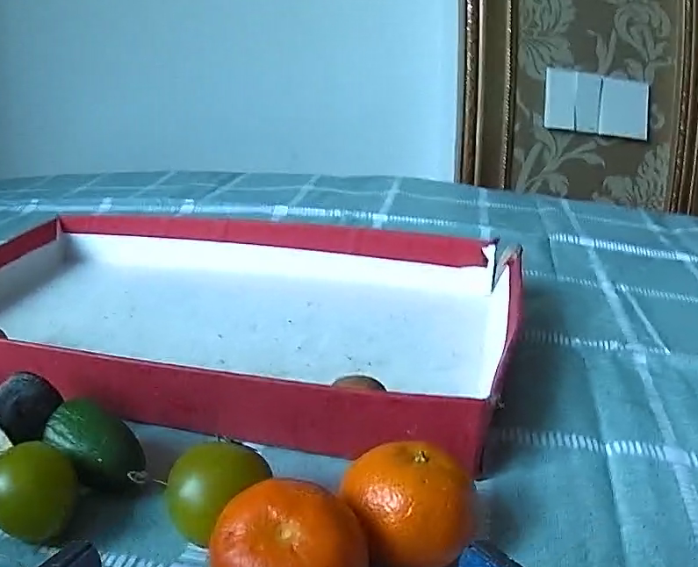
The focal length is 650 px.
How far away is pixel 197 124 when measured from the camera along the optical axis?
93.7cm

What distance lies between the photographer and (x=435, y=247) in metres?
0.401

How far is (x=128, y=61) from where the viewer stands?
0.898 metres

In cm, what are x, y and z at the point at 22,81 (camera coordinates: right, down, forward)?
(-48.4, -32.9, 88.7)

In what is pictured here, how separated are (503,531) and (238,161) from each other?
82.6 cm

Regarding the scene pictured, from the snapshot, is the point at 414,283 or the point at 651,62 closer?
the point at 414,283

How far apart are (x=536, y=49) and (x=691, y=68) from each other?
266mm

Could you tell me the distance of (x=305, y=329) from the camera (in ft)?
1.146

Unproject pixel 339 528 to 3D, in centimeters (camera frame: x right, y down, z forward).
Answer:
(-0.2, 6.4, 16.4)

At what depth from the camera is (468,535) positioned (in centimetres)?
18.3

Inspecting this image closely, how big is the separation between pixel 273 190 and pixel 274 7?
38.3cm

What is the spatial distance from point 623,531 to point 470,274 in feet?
0.695

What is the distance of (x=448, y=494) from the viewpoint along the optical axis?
7.15 inches

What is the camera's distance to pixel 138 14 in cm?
87.6

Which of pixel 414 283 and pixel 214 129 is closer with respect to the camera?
pixel 414 283

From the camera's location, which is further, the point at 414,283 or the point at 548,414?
the point at 414,283

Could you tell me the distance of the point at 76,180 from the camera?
0.748 metres

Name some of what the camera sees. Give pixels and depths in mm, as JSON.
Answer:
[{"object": "red box", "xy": [201, 393], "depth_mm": 246}]
